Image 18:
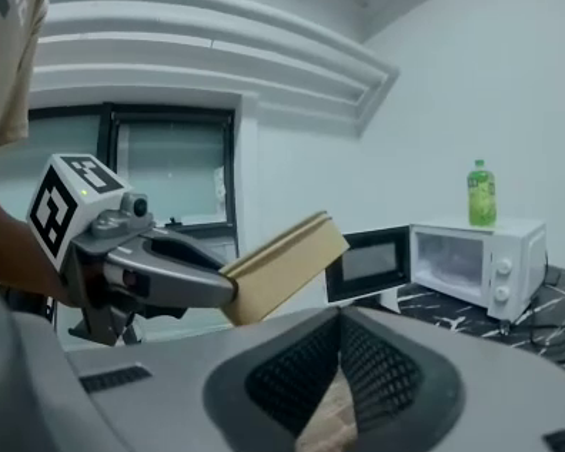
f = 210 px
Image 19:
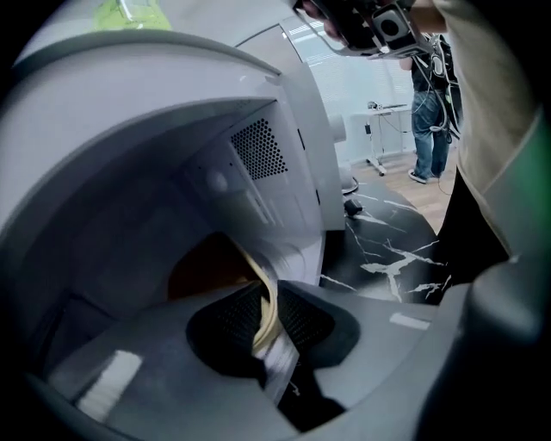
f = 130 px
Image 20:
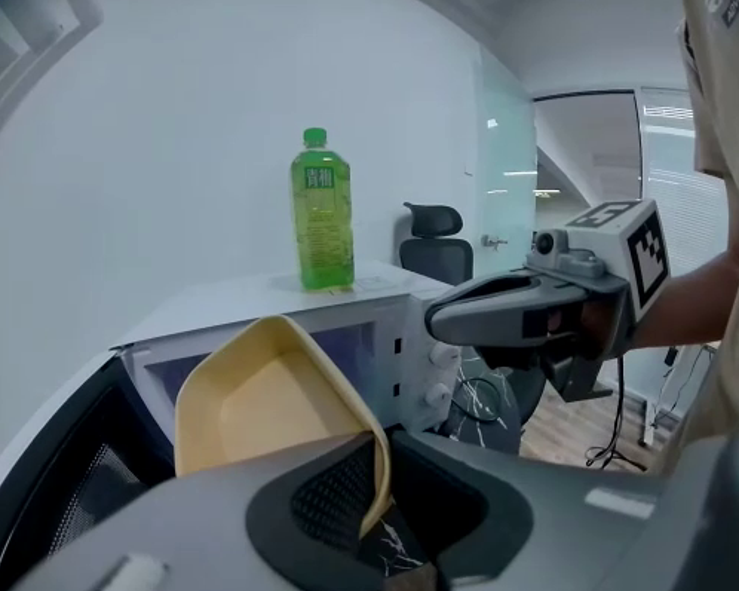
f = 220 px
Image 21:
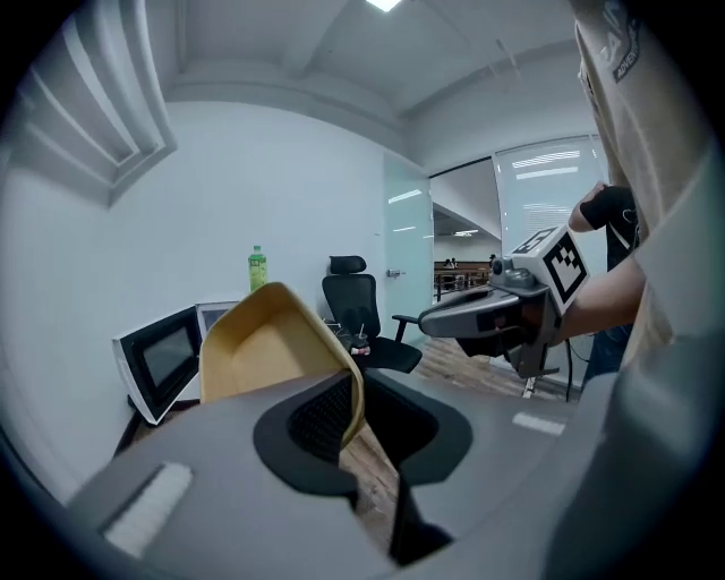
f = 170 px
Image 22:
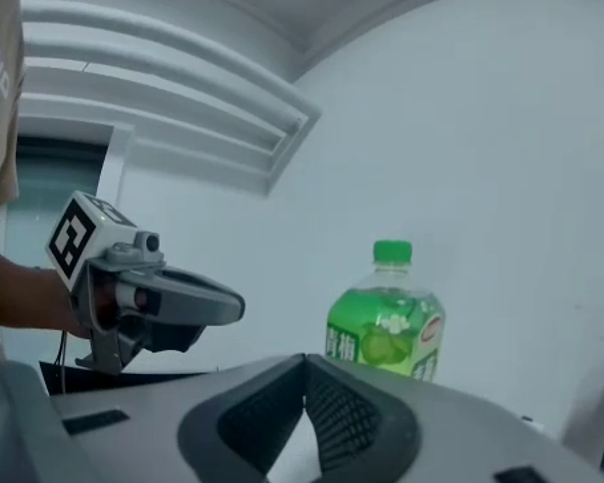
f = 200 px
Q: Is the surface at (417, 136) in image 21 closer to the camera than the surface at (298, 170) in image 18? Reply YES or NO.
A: NO
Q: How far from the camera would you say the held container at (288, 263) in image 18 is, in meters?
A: 0.21 m
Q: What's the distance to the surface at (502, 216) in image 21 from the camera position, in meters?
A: 1.46 m
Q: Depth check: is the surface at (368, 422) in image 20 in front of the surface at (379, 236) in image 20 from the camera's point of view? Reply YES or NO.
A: YES
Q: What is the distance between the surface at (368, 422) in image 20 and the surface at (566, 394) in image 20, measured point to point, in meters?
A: 0.16 m
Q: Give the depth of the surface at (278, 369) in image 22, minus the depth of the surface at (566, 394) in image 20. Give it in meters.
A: -0.04 m
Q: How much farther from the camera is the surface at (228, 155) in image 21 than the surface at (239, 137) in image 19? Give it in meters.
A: 0.75 m
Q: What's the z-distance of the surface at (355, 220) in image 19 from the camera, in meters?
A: 0.23 m
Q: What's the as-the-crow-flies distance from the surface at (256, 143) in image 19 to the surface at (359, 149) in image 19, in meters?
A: 2.19 m
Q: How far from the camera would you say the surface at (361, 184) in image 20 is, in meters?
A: 0.93 m
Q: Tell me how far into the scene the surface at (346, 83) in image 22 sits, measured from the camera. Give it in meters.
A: 0.96 m
